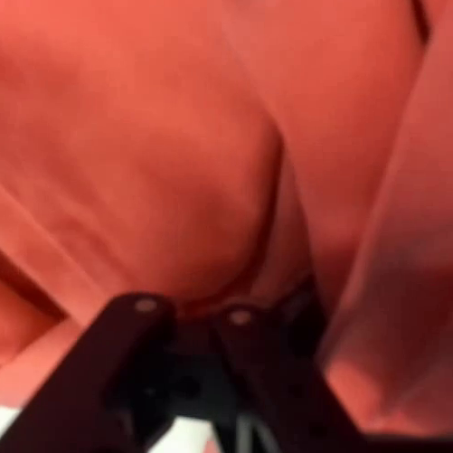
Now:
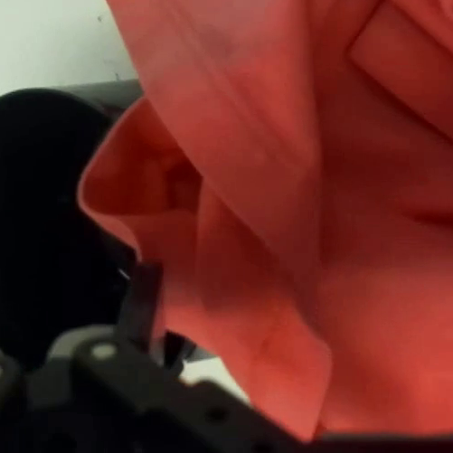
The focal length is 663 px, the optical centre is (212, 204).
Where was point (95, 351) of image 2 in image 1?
on the gripper
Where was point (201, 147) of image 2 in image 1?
out of view
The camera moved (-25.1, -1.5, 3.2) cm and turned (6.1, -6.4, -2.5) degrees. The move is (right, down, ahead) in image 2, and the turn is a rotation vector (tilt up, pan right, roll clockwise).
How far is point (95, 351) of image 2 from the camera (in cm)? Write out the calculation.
Same point in image 1: it moves with the camera, so can't triangulate
Depth ≈ 11.5 cm
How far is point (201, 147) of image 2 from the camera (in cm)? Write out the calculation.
Same point in image 1: out of view, so can't triangulate
Depth ≈ 16.4 cm
